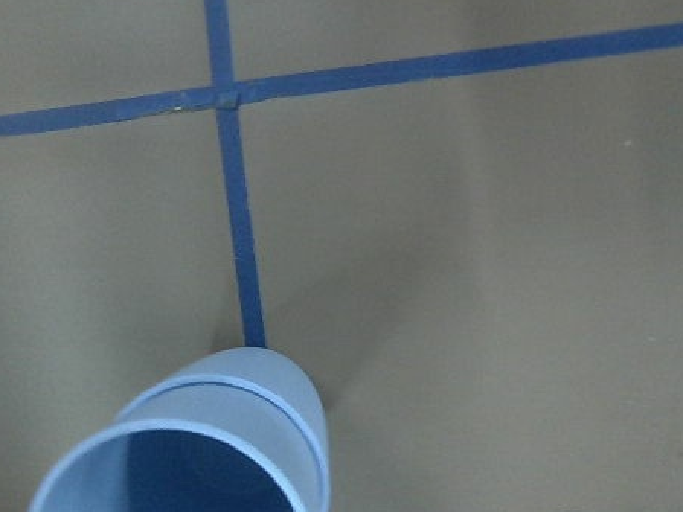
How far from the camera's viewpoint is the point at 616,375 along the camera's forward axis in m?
0.323

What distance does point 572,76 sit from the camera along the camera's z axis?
31.4 centimetres

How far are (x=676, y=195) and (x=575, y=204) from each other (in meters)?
0.045

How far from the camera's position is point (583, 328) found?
0.322 m

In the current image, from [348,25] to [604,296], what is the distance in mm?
167

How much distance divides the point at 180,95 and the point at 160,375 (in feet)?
0.425

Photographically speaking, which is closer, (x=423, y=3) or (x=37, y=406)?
(x=423, y=3)

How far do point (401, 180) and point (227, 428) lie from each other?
163 millimetres

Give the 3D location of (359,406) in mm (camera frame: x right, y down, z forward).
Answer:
(8, 71, 331)

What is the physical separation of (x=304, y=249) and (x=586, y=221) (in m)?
0.128

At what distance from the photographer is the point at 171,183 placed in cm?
32.7

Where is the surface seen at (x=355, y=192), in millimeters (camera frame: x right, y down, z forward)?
(7, -28, 323)

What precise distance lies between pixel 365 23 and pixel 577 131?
105mm

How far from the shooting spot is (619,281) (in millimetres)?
320

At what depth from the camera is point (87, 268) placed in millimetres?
332

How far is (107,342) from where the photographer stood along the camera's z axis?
13.17 inches

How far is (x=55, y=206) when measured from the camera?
1.084ft

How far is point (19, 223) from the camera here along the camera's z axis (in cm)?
33.2

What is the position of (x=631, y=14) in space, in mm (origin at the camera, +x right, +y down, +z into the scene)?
(126, -104, 311)
